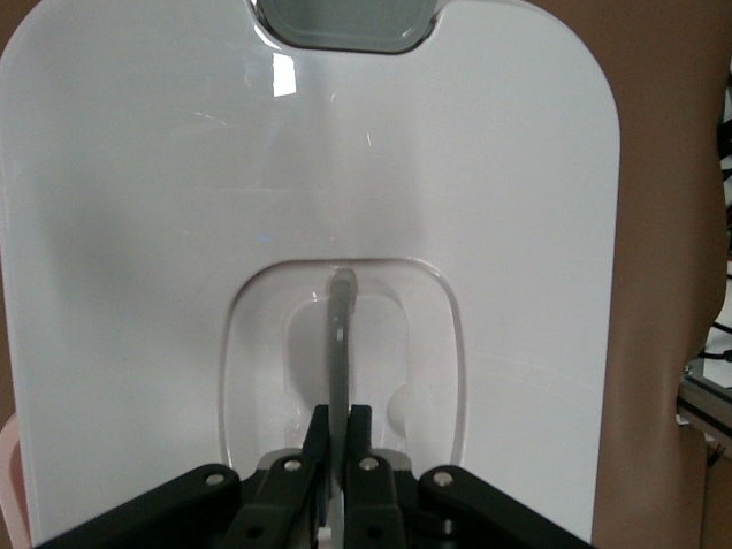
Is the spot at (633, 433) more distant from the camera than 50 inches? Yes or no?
no
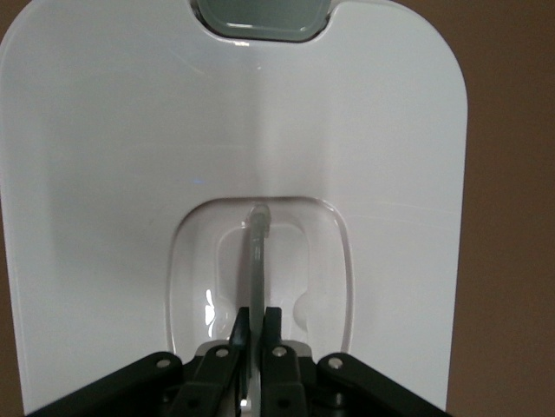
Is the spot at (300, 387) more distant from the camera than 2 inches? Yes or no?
yes
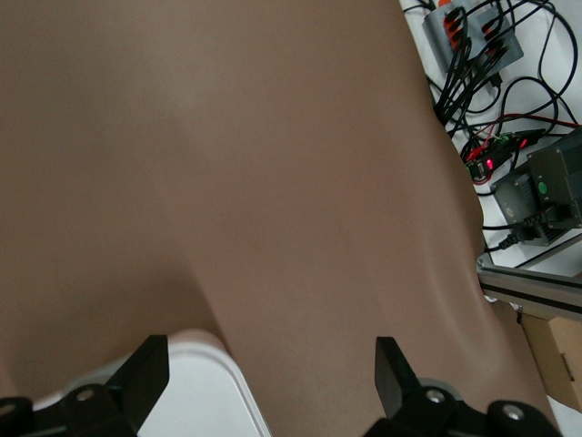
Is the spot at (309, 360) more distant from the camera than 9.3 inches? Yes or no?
yes
